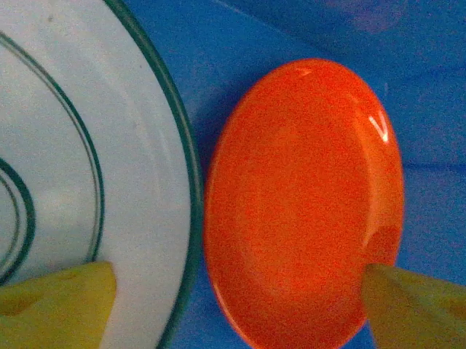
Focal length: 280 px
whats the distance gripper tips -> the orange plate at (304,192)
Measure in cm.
7.3
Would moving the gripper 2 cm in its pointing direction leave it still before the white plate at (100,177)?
no
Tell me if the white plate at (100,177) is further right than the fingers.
no
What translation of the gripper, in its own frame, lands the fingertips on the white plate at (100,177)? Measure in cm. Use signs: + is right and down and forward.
[-4.3, -3.2, 1.0]
